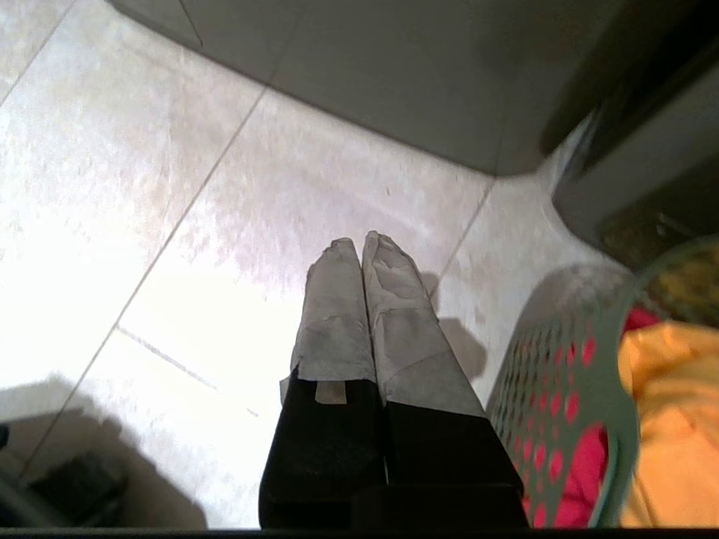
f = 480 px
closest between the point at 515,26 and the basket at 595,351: basket at 595,351
